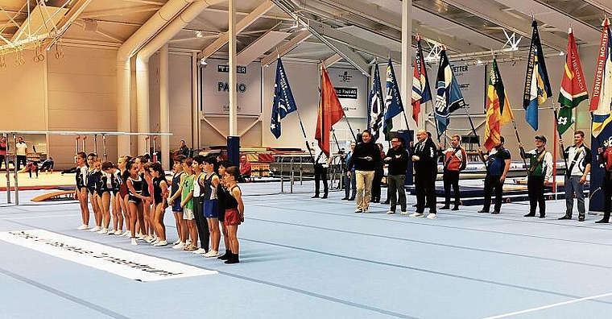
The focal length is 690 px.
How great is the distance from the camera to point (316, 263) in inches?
341

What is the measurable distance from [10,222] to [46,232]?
195cm

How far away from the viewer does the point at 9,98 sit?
29.8m

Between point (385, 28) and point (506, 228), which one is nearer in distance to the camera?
point (506, 228)

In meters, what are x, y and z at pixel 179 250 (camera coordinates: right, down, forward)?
(-1.78, 1.28, 9.75)

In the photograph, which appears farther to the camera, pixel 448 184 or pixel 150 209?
pixel 448 184

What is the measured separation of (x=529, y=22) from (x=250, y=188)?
44.7 feet

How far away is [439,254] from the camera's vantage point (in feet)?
30.8

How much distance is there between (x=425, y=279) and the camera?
7668 millimetres

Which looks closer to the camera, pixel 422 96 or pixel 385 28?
pixel 422 96

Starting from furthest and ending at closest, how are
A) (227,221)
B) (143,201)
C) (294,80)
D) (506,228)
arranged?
(294,80), (506,228), (143,201), (227,221)

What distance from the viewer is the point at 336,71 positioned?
3912 cm

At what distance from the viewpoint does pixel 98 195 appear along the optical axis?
1175 cm

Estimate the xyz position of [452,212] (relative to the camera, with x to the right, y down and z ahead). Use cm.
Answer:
(326, 118, 1541)

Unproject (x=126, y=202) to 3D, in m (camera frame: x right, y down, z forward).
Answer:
(-2.84, 0.68, 10.92)

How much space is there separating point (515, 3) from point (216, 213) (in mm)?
18564

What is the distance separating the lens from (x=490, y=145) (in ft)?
51.4

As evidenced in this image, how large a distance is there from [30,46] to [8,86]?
6483 millimetres

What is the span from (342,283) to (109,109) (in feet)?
88.3

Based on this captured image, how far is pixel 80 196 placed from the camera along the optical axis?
12211 mm

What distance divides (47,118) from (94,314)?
26.7 metres

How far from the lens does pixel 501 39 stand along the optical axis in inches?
1239

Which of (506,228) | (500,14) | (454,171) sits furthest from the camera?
(500,14)
